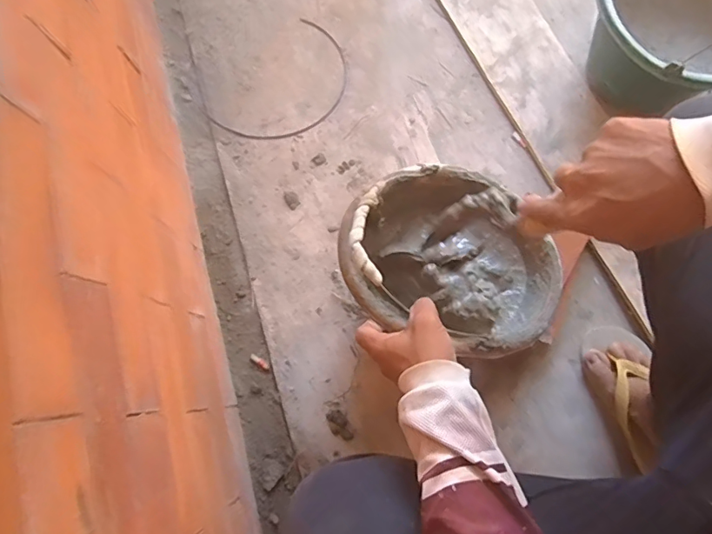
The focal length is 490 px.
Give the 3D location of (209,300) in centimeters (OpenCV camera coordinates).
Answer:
(-21.0, 4.8, 72.9)

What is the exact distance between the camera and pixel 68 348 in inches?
14.49

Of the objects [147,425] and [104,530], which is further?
[147,425]

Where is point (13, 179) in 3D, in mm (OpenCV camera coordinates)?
(-234, -60, 357)

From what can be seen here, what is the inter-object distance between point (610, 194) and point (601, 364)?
44.5 cm

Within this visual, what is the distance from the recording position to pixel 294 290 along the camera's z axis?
29.56 inches

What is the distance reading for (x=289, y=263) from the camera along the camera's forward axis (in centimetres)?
75.9

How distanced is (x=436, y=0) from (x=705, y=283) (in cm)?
65.5

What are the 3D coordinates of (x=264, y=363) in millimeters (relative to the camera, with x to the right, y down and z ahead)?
(-132, 141, 733)

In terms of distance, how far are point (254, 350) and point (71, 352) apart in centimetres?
38.0

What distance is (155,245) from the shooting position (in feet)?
1.915

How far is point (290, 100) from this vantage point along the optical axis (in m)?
0.819

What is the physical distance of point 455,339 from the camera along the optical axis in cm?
52.1

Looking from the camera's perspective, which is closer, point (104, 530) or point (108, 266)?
point (104, 530)

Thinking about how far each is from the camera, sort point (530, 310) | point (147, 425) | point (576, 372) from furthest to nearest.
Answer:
point (576, 372) → point (530, 310) → point (147, 425)

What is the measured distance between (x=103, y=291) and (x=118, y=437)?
0.400ft

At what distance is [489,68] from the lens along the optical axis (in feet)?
2.664

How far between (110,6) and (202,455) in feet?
1.884

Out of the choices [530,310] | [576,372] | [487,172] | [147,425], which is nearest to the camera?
[147,425]

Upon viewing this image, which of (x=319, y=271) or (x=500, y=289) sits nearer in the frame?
(x=500, y=289)

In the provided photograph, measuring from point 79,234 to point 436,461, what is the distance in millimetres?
347

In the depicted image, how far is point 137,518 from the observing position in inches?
15.64

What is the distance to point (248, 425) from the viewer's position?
71.5 cm
